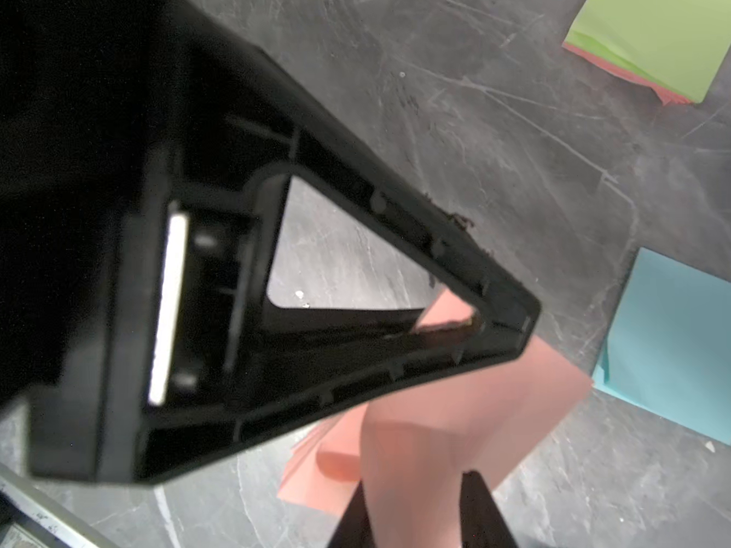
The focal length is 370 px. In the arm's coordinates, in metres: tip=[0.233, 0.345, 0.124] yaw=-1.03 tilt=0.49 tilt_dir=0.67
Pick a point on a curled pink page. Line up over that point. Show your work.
Curled pink page: pixel (669, 97)
Going straight down, the gripper lands at: (426, 385)
Gap right in the picture: about 0.127 m
Gap up in the picture: about 0.146 m
Picture right, in the arm's axes = (cos(yaw), sin(yaw)) = (cos(-1.03), sin(-1.03)) = (0.515, -0.857)
Picture up, in the arm's axes = (-sin(yaw), cos(yaw)) = (0.857, 0.515)
Move = gap right * picture right + gap up * picture up = 0.127 * (0.515, -0.857) + 0.146 * (0.857, 0.515) = (0.191, -0.034) m
New position = tip + move = (0.233, 0.345) + (0.191, -0.034) = (0.424, 0.311) m
Distance to move = sqrt(0.191^2 + (-0.034)^2) = 0.194 m
Lined up to begin with (within 0.02 m)? 0.194 >= 0.02, so no
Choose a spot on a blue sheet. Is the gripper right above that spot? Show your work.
Blue sheet: pixel (680, 352)
Going straight down, the gripper lands at: (426, 385)
Gap right in the picture: about 0.135 m
Gap up in the picture: about 0.021 m
Picture right, in the arm's axes = (cos(yaw), sin(yaw)) = (cos(-1.03), sin(-1.03)) = (0.515, -0.857)
Picture up, in the arm's axes = (-sin(yaw), cos(yaw)) = (0.857, 0.515)
Move = gap right * picture right + gap up * picture up = 0.135 * (0.515, -0.857) + 0.021 * (0.857, 0.515) = (0.088, -0.105) m
New position = tip + move = (0.233, 0.345) + (0.088, -0.105) = (0.321, 0.240) m
Distance to move = sqrt(0.088^2 + (-0.105)^2) = 0.137 m
Lined up (within 0.02 m)? 0.137 >= 0.02, so no
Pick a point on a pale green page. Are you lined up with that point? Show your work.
Pale green page: pixel (659, 19)
Going straight down, the gripper lands at: (426, 385)
Gap right in the picture: about 0.120 m
Gap up in the picture: about 0.183 m
Picture right, in the arm's axes = (cos(yaw), sin(yaw)) = (cos(-1.03), sin(-1.03)) = (0.515, -0.857)
Picture up, in the arm's axes = (-sin(yaw), cos(yaw)) = (0.857, 0.515)
Move = gap right * picture right + gap up * picture up = 0.120 * (0.515, -0.857) + 0.183 * (0.857, 0.515) = (0.219, -0.009) m
New position = tip + move = (0.233, 0.345) + (0.219, -0.009) = (0.452, 0.336) m
Distance to move = sqrt(0.219^2 + (-0.009)^2) = 0.219 m
Lined up (within 0.02 m)? 0.219 >= 0.02, so no
